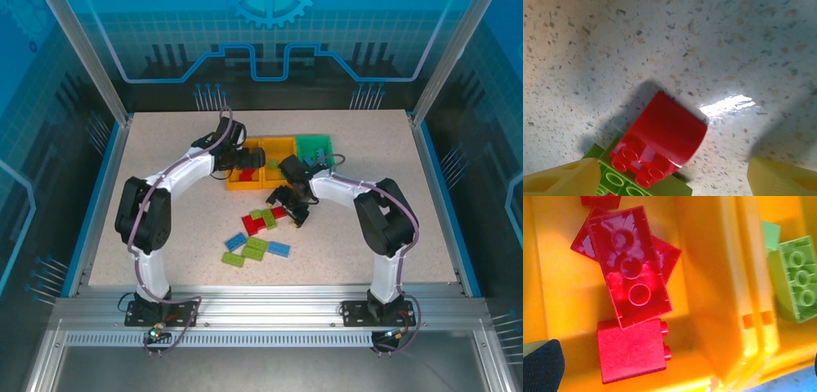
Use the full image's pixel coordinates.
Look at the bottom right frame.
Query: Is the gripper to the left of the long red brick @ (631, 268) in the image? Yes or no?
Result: No.
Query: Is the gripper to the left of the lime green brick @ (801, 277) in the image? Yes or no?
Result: Yes.
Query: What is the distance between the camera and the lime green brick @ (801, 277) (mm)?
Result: 218
